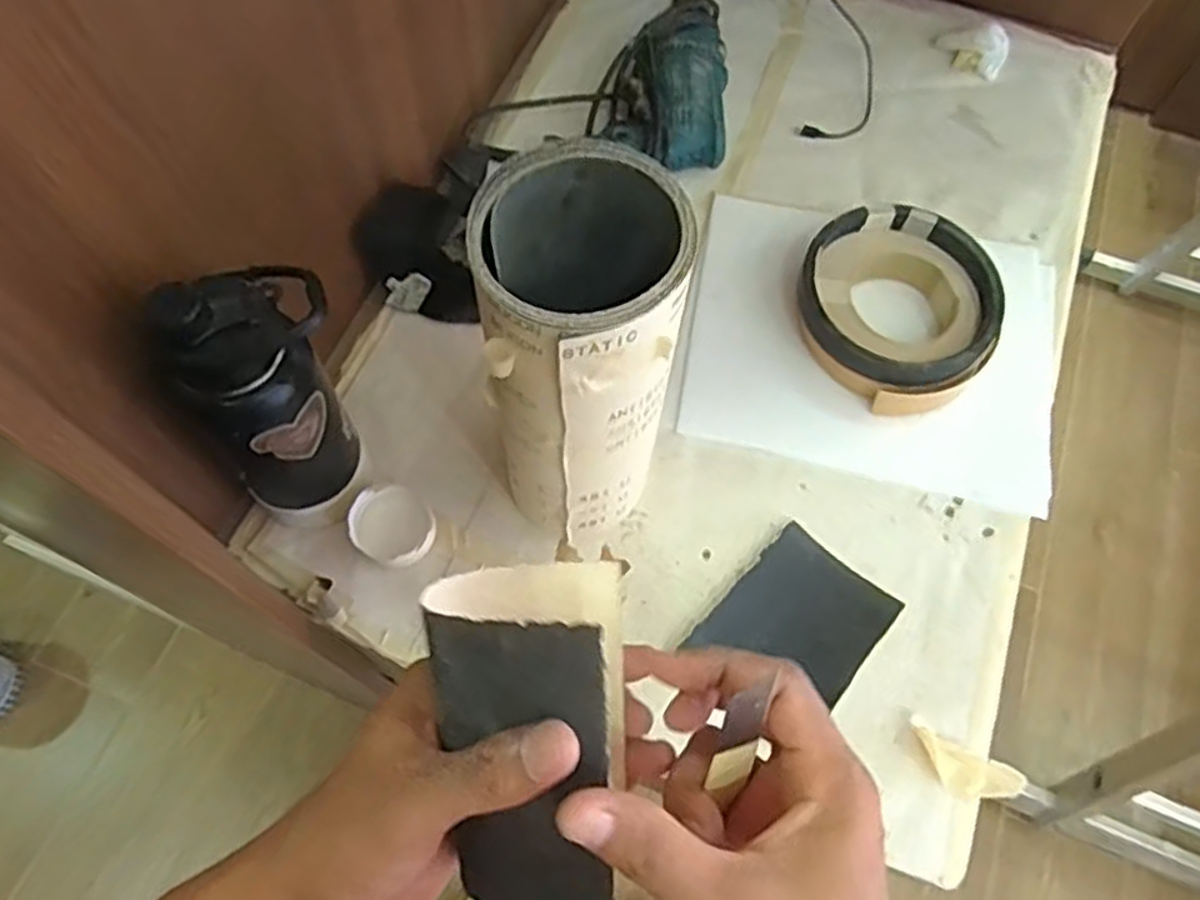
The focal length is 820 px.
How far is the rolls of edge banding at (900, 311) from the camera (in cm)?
73.0
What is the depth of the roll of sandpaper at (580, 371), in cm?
54.7
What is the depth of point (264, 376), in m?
0.52
